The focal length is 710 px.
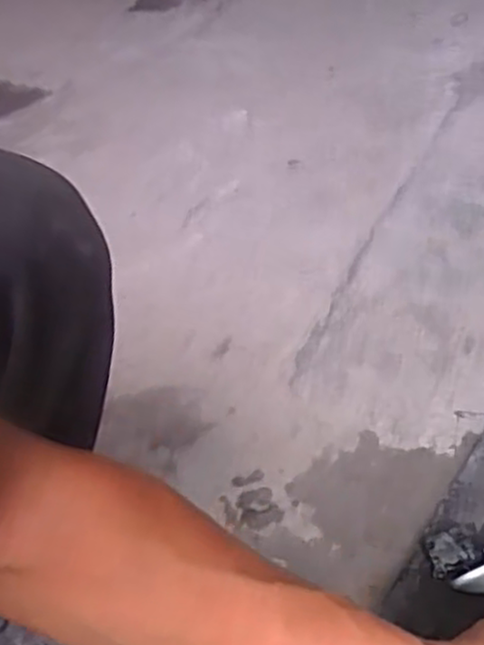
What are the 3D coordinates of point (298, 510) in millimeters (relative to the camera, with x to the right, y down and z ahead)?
(54, 164, 637)

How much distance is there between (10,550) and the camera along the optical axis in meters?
0.35

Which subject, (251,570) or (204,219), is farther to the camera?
(204,219)

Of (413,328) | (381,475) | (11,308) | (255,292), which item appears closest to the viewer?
(11,308)

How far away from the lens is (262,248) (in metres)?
1.01

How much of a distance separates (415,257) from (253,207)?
1.090ft

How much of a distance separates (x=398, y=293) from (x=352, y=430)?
8.15 inches

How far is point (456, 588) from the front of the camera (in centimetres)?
52.6

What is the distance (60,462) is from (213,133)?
111.6 cm

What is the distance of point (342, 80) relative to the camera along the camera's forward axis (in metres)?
1.51

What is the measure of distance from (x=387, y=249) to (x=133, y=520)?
623mm

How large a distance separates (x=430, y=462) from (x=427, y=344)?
151mm

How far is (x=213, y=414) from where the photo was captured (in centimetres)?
75.8

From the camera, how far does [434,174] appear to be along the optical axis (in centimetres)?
102.3

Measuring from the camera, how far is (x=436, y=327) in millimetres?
762

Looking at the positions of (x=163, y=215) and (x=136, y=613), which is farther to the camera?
(x=163, y=215)

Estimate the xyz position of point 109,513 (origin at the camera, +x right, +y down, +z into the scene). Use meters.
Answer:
(-0.057, 0.087, 0.353)

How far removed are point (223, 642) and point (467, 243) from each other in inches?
25.26

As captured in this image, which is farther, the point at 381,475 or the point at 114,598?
the point at 381,475

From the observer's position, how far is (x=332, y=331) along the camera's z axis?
805 mm

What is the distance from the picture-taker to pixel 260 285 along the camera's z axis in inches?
36.60

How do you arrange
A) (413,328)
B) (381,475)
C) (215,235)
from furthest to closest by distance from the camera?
(215,235) > (413,328) > (381,475)

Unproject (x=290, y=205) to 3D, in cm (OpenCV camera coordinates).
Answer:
(8.1, -18.6, 110.2)
